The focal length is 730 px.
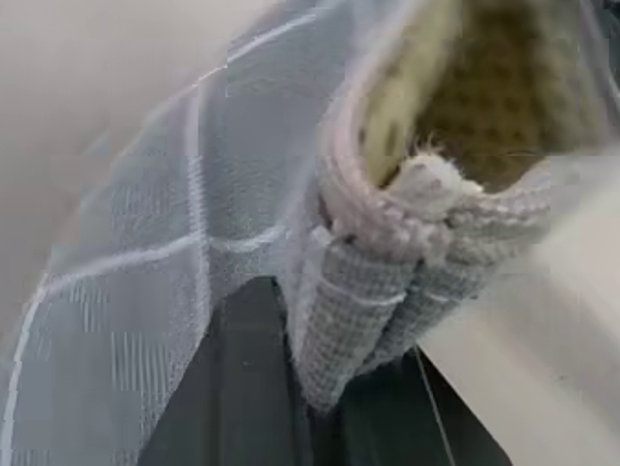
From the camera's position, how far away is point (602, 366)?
32.1 cm

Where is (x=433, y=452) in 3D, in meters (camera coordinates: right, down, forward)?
(0.010, 0.019, 0.063)

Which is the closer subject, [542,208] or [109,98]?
[542,208]

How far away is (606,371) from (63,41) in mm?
254

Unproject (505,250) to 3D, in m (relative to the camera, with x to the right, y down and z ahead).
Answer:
(0.016, 0.002, 0.062)

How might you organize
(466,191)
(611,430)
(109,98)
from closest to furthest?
(466,191) → (109,98) → (611,430)

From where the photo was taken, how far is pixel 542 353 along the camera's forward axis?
0.967 ft

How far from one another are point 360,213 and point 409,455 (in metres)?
0.02

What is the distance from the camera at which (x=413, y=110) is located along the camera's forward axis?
0.239ft

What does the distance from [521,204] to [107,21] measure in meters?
0.24

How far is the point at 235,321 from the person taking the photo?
73mm

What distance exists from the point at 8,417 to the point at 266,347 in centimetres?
7.9

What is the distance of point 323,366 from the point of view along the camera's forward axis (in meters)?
0.07

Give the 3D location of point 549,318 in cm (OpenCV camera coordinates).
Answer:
(10.1, 3.7, 32.1)

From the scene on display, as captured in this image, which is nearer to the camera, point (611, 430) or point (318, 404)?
point (318, 404)

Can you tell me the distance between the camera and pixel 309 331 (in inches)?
2.60

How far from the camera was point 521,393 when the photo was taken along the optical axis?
26.4 centimetres

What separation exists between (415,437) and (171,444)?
0.02 metres

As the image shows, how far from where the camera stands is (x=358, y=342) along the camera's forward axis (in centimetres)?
6.5

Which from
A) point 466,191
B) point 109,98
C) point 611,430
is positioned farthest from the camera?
point 611,430

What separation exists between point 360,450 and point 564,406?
23.5cm

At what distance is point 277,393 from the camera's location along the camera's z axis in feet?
0.21
